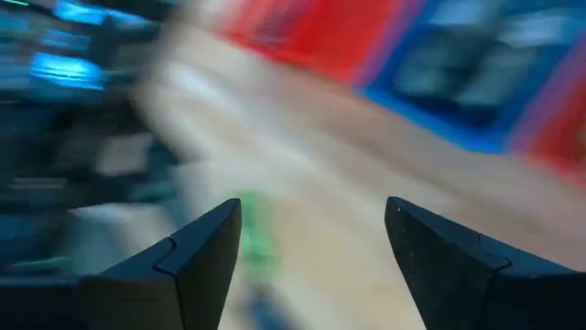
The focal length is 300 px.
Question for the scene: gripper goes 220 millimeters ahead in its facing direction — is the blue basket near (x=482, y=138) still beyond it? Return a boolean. False
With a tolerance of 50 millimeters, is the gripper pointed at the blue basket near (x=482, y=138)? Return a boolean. False
